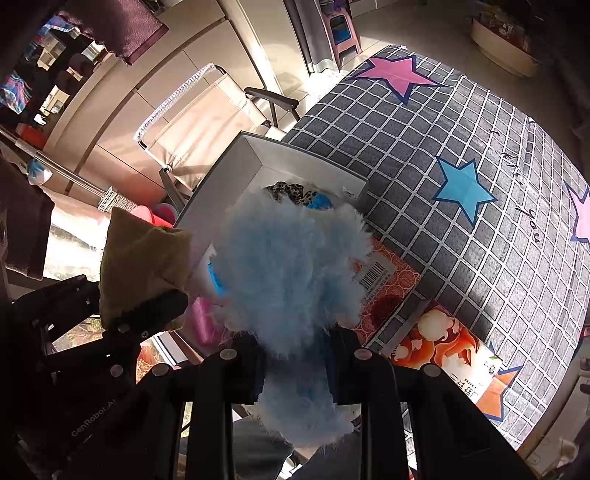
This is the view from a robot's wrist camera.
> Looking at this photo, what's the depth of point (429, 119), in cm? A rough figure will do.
34 centimetres
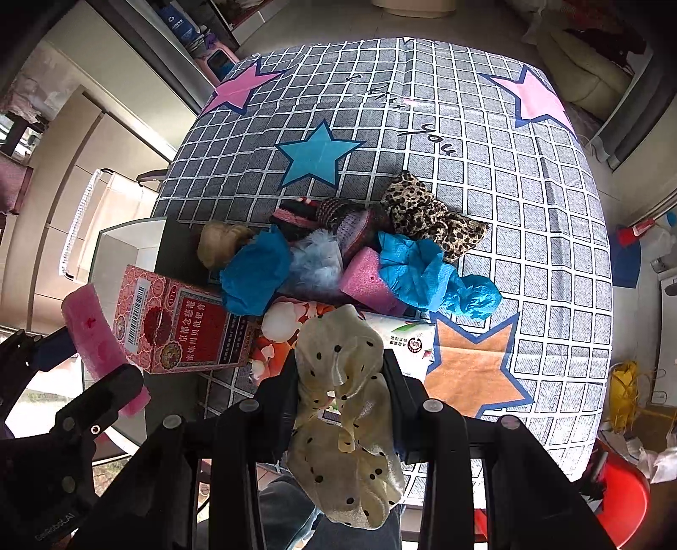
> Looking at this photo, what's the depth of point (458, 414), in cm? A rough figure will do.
7 centimetres
